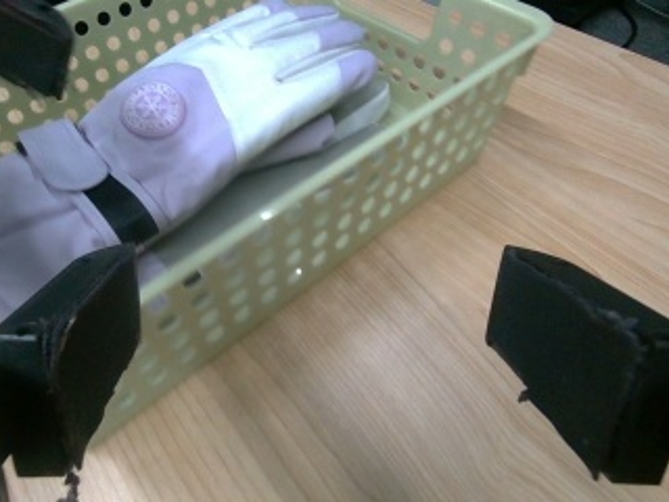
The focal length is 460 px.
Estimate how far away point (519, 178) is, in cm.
26.3
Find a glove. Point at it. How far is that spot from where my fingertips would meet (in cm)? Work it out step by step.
Where the fingertips would meet: at (304, 277), depth ≈ 11.2 cm
Glove: at (224, 97), depth ≈ 21.9 cm
Forward = object depth - fingertip depth = 21.9 - 11.2 = 10.7 cm
Right of the fingertips ≈ -3.0 cm
Down from the fingertips ≈ -8.0 cm
Total distance = sqrt(forward^2 + right^2 + down^2) = sqrt(10.7^2 + (-3.0)^2 + (-8.0)^2) = 13.7 cm
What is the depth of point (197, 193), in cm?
21.2
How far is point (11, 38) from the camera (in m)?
0.12
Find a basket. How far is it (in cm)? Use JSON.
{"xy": [295, 214], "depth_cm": 17.2}
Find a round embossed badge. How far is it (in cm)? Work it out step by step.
Pixel: (153, 107)
Edge pixels: (122, 109), (185, 109)
Size in the image = 185 - 122 = 63 px
Physical size ≈ 2.8 cm
Depth = focal length * physical size / size in the image = 460 * 2.8 / 63 = 20.4 cm
